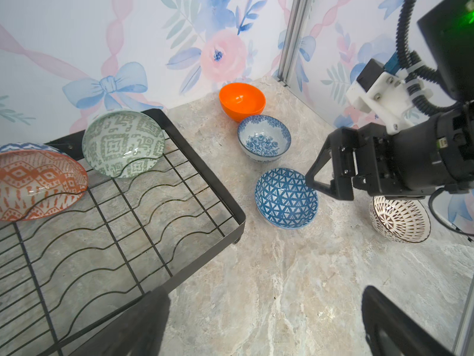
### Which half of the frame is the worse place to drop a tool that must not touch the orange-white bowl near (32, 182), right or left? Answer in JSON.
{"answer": "left"}

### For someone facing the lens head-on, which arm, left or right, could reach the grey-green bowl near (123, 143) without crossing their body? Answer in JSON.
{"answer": "right"}

